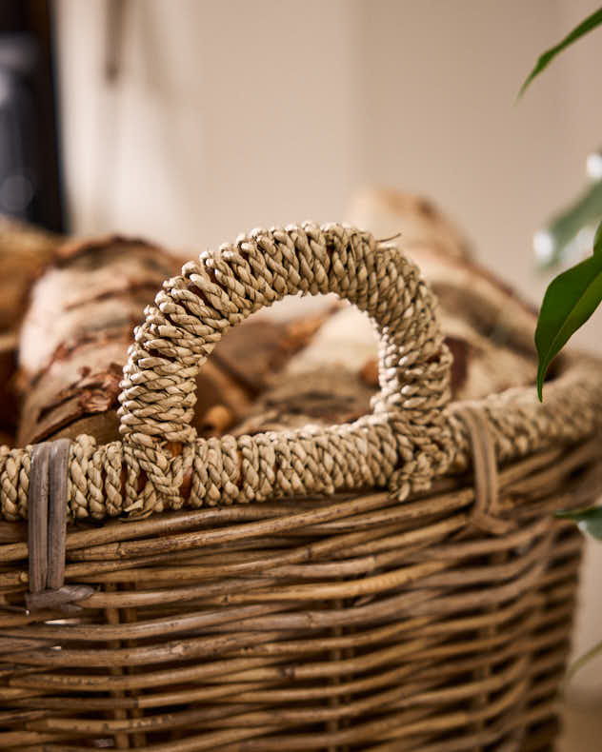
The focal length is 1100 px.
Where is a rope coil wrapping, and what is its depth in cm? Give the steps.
Position in the image: (257, 289)
Opposite edges: (126, 366), (449, 364)
Size in the image = sqrt((449 - 126)**2 + (366 - 364)**2) = 323 px
Actual size ~ 17.0 cm
Distance = focal length * actual size / size in the image = 1100 * 17.0 / 323 = 57.9 cm
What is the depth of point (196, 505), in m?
0.584
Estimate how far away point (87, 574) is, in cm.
57.8
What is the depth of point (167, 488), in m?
0.568
